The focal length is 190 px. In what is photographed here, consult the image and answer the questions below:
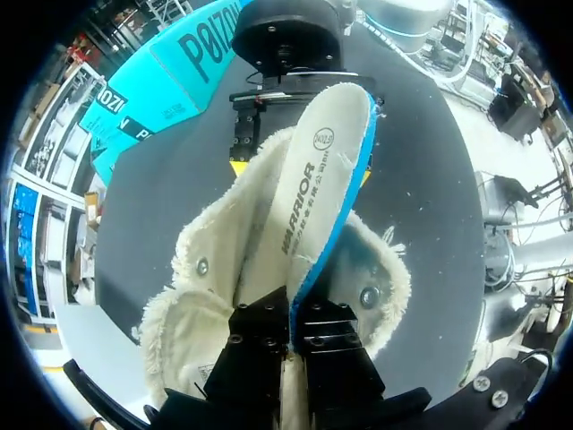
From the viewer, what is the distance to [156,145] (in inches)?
10.01

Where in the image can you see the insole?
(321, 179)

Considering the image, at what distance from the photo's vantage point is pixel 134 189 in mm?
242

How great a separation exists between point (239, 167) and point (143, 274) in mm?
209

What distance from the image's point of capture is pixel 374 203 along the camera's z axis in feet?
0.534

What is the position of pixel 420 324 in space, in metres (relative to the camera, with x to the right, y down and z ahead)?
(0.120, 0.097, 0.127)

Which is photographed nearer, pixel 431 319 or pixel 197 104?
pixel 431 319

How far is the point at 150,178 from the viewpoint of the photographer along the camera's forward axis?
236mm

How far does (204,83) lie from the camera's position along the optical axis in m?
0.226

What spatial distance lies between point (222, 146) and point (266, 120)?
64 millimetres

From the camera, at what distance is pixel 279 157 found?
14.1 centimetres

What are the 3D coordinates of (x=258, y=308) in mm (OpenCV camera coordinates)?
(-16, 42, 82)

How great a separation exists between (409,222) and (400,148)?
3.24 inches

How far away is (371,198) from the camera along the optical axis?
16.5 centimetres

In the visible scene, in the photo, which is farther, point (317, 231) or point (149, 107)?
point (149, 107)

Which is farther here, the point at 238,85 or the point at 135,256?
the point at 238,85

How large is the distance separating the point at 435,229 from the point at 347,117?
5.67 inches

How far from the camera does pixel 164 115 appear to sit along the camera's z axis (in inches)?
8.85
